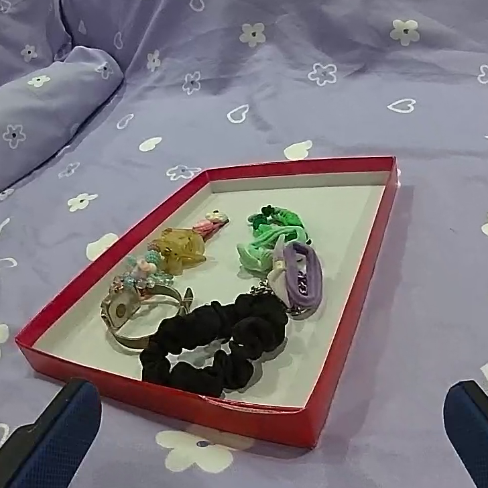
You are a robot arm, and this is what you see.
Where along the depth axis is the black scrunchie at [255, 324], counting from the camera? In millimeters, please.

219 mm.

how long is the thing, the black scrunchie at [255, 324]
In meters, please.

0.080 m.

